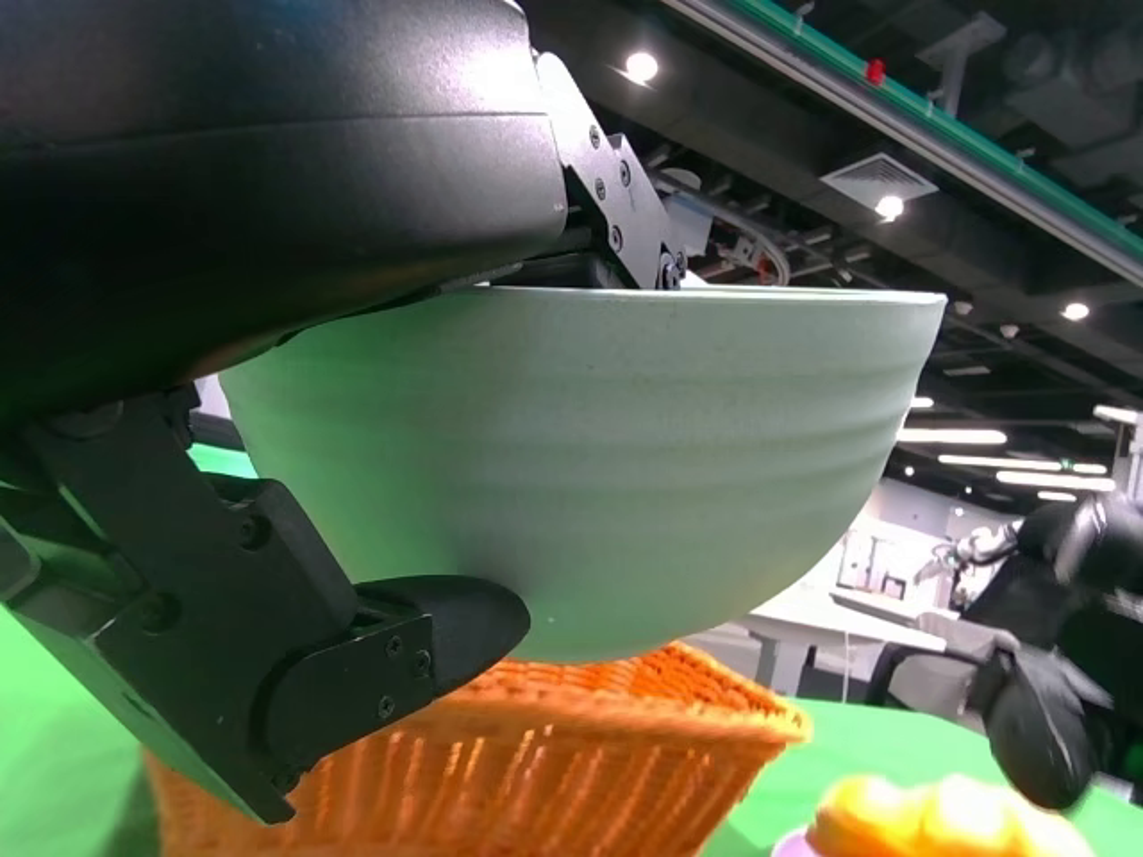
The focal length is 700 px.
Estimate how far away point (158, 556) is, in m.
0.067
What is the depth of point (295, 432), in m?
0.114
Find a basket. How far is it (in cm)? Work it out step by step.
Position in the image: (625, 757)
Edge pixels: (159, 803), (808, 735)
Apparent span = √((808 − 159)² + (803 − 735)²) = 653 px
Physical span ≈ 25.5 cm
Depth = focal length × physical span ÷ apparent span = 700 × 25.5 ÷ 653 = 27.3 cm
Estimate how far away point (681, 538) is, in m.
0.116
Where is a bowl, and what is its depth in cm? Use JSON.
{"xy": [640, 459], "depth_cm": 10.6}
